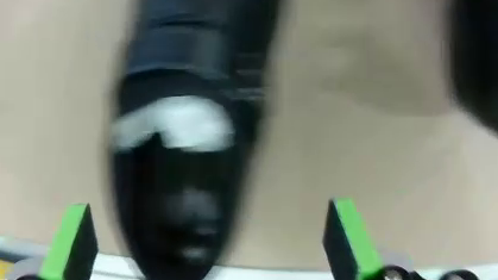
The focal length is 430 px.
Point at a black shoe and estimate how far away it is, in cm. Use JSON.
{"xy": [189, 111], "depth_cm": 18.0}
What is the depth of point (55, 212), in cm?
30.5
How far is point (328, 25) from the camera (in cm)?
25.8
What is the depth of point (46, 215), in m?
0.31
